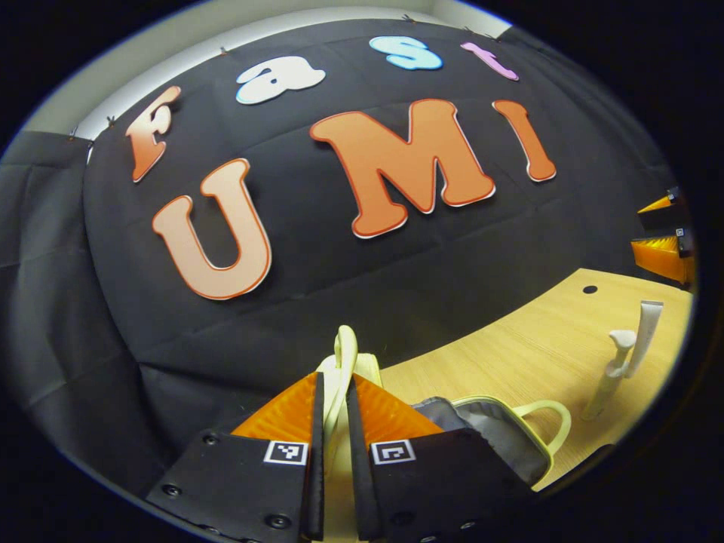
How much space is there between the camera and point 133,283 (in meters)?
0.53

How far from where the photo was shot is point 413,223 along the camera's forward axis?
1.923ft

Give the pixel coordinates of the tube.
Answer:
[643,332]

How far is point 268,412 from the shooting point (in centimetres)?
8.6

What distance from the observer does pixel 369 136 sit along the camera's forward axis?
521mm

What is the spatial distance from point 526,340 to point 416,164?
579 mm

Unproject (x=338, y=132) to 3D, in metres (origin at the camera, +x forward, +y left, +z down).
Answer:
(0.511, 0.045, -0.397)

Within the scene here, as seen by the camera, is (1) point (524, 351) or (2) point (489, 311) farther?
(2) point (489, 311)

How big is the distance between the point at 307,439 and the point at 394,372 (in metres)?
0.62

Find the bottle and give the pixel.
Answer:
(609, 373)

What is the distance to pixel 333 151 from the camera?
0.53 m

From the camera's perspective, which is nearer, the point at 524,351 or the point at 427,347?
the point at 524,351

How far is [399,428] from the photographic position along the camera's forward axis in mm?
81

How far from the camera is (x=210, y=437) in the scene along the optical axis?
2.04 inches

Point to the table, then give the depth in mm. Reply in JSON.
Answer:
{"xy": [528, 339], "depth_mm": 495}

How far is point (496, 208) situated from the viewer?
1.942 ft

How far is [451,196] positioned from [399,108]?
0.31 m

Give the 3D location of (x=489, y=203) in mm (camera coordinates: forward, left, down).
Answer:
(589, -366, -216)

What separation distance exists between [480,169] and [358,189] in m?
0.36
